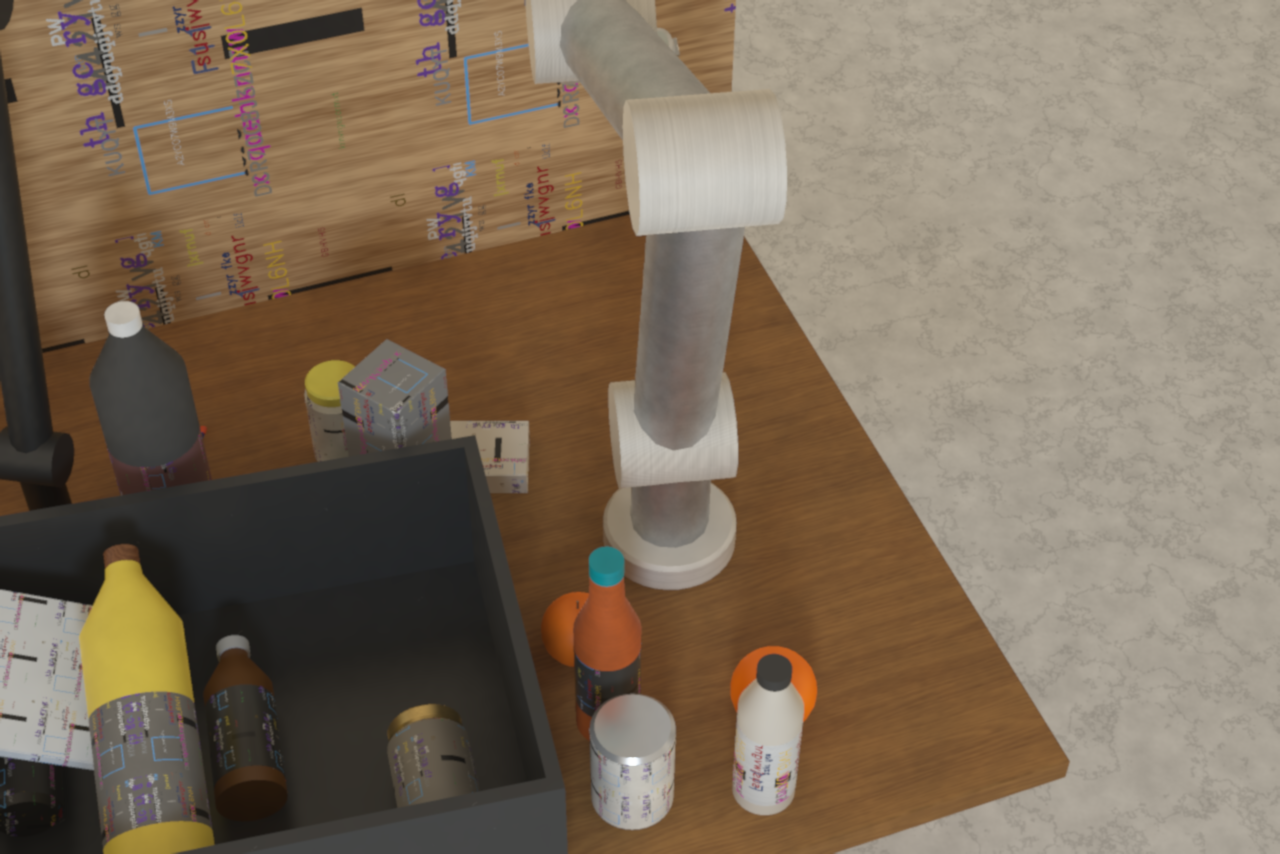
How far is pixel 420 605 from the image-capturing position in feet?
6.207

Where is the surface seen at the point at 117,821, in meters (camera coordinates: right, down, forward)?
(-0.423, 0.319, 1.569)

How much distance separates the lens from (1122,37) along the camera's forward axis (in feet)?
13.613

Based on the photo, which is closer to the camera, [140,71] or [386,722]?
[386,722]

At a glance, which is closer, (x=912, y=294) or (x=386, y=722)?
(x=386, y=722)

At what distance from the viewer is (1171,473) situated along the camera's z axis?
3279 mm

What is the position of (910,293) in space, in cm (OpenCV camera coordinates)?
(50.0, -24.7, 358.6)

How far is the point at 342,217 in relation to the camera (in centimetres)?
215.3

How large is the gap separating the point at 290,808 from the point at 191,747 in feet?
0.489

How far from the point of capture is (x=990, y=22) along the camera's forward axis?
4185mm

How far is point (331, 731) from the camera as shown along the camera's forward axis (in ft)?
5.871

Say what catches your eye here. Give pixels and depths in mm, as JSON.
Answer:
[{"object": "bottle", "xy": [768, 738], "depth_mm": 1648}]

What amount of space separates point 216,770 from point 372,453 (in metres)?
0.320

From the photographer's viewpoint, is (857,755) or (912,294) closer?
(857,755)

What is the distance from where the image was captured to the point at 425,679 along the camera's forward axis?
6.006 feet

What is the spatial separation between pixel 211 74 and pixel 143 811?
77.9cm

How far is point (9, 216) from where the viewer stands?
5.529 feet

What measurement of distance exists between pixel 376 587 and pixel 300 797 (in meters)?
0.246
